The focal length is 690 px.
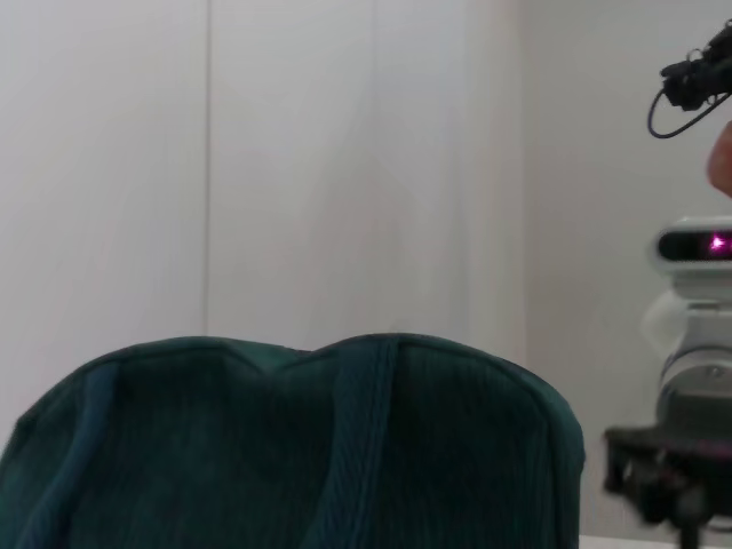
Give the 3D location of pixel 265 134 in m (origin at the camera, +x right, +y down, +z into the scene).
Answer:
(-0.103, -0.161, 0.780)

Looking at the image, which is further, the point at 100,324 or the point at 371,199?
the point at 371,199

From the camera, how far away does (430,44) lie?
121.5cm

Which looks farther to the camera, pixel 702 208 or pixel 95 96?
pixel 702 208

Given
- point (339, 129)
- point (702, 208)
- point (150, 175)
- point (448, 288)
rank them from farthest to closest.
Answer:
1. point (702, 208)
2. point (448, 288)
3. point (339, 129)
4. point (150, 175)

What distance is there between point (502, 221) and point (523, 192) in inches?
8.30

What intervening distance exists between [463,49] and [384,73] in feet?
1.24

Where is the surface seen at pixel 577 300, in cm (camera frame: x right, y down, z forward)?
(50.5, 5.1, 161.5)

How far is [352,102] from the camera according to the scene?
959 mm

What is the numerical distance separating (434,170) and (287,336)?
520mm

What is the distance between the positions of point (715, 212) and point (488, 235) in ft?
1.66

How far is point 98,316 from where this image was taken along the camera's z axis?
567mm

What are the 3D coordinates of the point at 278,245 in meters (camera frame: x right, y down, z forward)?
(-0.090, -0.037, 0.784)

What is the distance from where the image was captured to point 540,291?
1654 millimetres

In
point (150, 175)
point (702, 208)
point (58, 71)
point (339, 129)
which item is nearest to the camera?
point (58, 71)

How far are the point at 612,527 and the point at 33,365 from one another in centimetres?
136.7

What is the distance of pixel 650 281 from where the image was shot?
155.2 centimetres

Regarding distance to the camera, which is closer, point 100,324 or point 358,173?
point 100,324

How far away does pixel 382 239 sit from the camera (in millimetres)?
1007

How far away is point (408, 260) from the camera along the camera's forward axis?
42.52 inches

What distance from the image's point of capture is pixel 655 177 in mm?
1571

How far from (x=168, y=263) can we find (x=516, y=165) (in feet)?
3.82

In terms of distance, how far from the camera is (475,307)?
1.33 m
